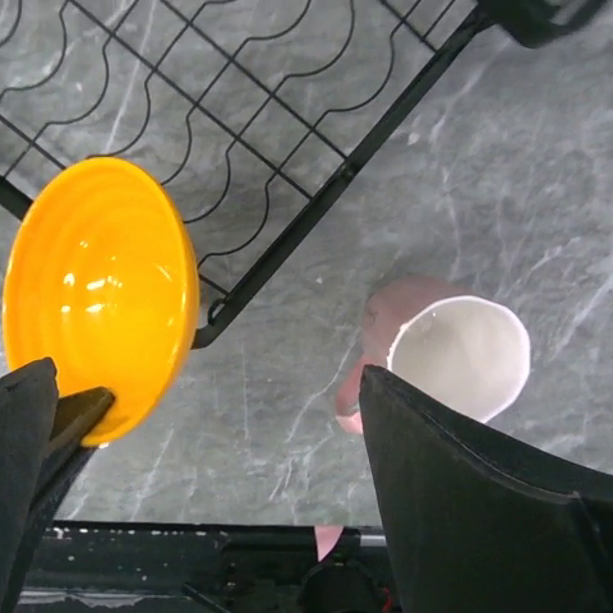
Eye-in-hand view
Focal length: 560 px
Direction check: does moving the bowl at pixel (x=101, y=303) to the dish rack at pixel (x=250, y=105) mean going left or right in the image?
right

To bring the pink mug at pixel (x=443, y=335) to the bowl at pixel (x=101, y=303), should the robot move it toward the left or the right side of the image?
left

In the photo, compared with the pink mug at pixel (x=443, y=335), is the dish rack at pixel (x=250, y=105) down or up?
up

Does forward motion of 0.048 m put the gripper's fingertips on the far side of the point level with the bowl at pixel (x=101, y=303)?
no

